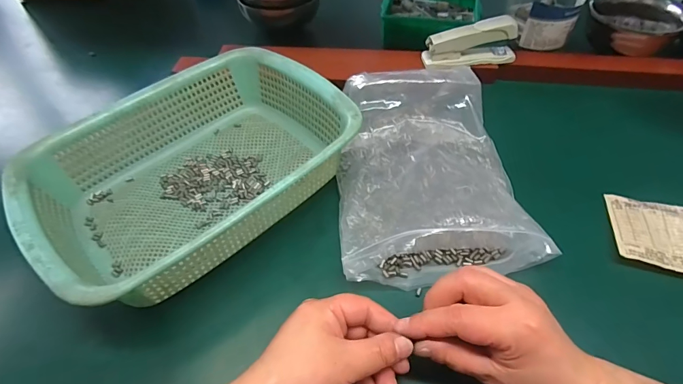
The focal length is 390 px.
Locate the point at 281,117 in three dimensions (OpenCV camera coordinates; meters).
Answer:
(-0.075, -0.093, 0.489)

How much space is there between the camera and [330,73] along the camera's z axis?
0.558m

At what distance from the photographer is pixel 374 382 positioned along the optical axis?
0.274m

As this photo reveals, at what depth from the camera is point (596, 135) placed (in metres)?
0.610

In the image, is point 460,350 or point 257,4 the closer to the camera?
point 460,350

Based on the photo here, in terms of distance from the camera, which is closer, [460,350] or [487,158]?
[460,350]

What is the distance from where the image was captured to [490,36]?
0.521 m

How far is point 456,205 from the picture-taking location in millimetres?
401

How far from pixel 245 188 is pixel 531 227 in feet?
0.961

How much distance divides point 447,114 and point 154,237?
1.149ft

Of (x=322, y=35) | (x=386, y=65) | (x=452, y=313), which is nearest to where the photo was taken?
(x=452, y=313)

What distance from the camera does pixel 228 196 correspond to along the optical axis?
16.77 inches

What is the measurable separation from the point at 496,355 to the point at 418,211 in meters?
0.171

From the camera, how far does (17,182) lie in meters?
0.352

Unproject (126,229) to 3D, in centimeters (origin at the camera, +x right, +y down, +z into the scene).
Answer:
(-21.6, 3.8, 39.3)

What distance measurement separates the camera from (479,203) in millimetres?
396

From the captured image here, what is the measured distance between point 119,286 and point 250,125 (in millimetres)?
269

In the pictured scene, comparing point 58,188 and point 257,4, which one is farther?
point 257,4

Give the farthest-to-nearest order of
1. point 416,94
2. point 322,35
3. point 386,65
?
point 322,35
point 386,65
point 416,94

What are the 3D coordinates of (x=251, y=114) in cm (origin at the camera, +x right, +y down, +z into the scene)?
(-11.6, -10.0, 50.3)

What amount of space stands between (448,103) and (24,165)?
1.442ft

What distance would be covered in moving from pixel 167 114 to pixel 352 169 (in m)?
0.228

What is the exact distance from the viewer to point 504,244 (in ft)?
1.206
